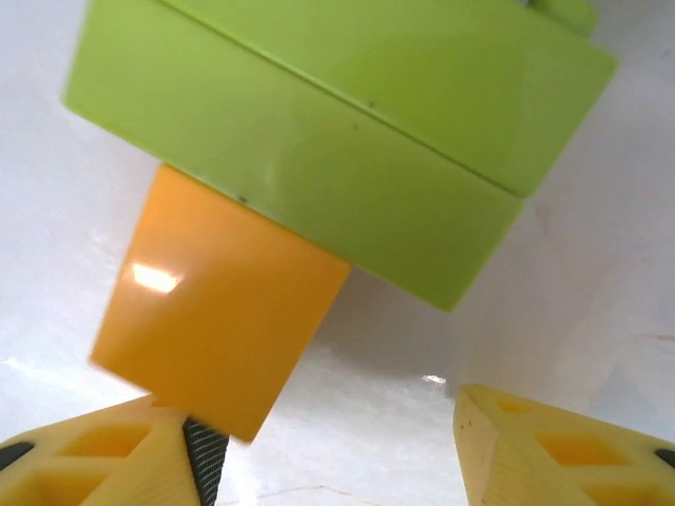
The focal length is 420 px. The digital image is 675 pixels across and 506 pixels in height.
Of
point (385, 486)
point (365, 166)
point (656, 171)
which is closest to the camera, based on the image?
point (365, 166)

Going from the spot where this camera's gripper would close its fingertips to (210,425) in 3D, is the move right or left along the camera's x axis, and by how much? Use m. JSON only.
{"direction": "left", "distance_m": 0.023}

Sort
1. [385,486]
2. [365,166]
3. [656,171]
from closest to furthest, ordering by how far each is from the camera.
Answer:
[365,166] → [656,171] → [385,486]

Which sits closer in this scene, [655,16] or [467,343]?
[655,16]

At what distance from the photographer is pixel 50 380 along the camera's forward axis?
4.52 inches

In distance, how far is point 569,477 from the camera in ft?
0.186

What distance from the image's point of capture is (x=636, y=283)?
0.283ft

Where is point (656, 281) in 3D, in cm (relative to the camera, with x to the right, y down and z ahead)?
(6.7, 0.6, 8.6)

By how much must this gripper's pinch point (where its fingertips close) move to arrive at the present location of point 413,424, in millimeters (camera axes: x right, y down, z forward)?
(18, 9, 9)

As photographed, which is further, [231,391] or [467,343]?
[467,343]

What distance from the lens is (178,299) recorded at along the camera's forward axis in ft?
0.211

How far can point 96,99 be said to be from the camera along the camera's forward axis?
5.7 cm

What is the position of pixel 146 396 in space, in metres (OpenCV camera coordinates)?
(-0.037, 0.028, 0.081)

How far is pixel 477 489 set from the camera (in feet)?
0.266

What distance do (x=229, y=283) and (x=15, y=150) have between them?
0.074m

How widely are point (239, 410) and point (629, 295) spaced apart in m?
0.082

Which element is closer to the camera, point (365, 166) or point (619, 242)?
point (365, 166)

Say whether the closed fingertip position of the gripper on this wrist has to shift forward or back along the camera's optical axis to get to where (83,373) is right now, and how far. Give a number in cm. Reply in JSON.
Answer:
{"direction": "forward", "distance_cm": 1.9}

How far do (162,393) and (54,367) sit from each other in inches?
2.62

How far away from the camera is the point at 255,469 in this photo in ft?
0.375

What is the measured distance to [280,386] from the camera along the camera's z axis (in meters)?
0.067

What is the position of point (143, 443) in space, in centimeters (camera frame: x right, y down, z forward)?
(-3.0, 3.0, 6.5)

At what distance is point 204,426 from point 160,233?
0.130ft

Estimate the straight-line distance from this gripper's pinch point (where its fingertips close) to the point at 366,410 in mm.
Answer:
13

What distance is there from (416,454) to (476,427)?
31 millimetres

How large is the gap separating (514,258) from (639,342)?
34mm

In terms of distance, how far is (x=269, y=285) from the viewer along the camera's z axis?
0.203 ft
